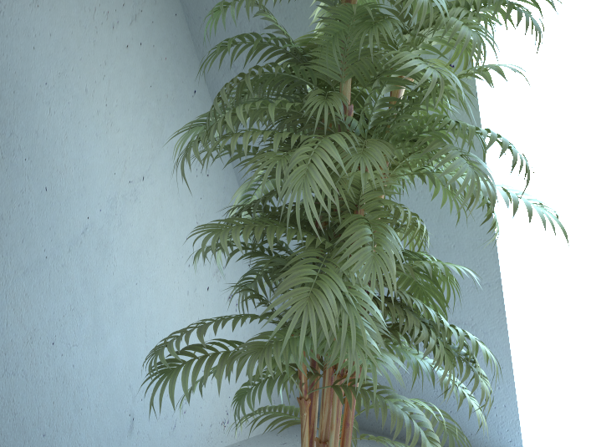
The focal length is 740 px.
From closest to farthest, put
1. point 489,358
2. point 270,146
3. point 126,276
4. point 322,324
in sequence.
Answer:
point 322,324, point 270,146, point 489,358, point 126,276

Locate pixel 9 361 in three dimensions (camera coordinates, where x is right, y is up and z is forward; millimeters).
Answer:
(-909, -435, 2303)

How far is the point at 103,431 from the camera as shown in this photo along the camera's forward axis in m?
2.69

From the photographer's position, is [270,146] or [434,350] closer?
[270,146]

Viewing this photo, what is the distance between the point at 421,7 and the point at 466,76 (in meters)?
0.37

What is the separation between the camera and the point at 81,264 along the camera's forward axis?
2525mm

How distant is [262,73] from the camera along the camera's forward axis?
72.9 inches

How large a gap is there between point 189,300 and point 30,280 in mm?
834

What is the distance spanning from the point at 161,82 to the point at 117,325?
36.7 inches

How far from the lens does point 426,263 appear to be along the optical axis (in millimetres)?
1826

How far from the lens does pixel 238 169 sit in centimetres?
323

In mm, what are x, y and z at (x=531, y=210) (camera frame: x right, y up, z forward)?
(512, 29, 1670)

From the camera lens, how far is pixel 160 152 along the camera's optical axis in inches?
111

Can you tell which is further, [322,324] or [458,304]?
[458,304]

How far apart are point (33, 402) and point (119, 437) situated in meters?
0.47

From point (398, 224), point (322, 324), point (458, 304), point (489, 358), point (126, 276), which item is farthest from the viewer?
point (458, 304)

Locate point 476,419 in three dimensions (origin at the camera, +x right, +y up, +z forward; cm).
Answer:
(80, -88, 343)

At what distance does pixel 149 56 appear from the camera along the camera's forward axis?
8.93ft

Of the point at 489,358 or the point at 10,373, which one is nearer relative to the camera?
the point at 489,358

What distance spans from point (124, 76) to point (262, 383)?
52.0 inches

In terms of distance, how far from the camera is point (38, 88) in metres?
2.30

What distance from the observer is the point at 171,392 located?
161 centimetres

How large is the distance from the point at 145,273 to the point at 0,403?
0.73m
